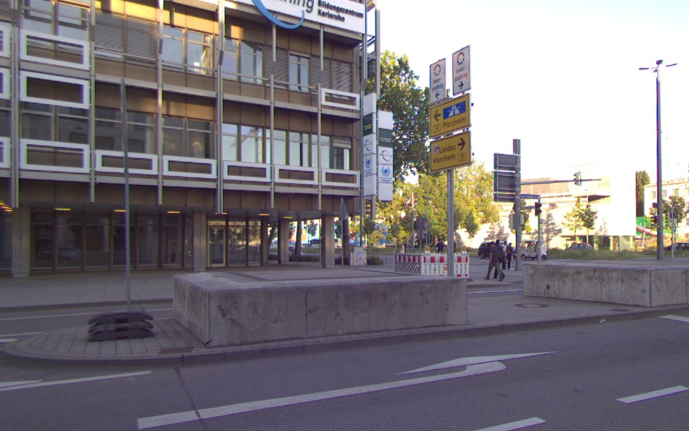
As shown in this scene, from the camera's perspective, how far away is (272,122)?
26.9 m

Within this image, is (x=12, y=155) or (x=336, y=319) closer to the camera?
(x=336, y=319)

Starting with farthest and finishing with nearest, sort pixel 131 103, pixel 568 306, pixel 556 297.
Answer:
pixel 131 103 > pixel 556 297 > pixel 568 306

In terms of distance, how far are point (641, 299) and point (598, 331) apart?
321 cm

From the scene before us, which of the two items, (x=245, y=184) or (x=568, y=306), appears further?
(x=245, y=184)

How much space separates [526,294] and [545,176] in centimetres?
2146

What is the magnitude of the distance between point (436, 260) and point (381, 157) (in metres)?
11.7

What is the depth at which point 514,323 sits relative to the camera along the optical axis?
7937mm

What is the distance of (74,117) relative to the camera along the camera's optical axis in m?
26.3

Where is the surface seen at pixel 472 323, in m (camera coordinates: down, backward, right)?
(1.58, -7.65, 1.95)

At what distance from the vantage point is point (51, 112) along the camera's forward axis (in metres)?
22.7

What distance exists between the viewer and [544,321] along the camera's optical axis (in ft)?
26.8

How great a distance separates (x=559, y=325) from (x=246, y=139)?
23085mm

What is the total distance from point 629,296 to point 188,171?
1913 centimetres

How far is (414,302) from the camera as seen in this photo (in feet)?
25.0

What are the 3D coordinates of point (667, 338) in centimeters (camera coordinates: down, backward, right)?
(171, -694, 469)

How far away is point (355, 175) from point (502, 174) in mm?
9102

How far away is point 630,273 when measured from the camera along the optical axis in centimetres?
1007

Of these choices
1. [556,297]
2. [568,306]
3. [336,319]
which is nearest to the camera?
[336,319]

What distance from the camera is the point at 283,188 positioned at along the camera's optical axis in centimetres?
2610

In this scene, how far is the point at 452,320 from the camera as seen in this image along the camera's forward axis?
25.6 feet

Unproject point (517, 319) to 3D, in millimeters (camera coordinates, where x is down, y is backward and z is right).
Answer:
(1603, -8002, 2803)

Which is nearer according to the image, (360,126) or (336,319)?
(336,319)
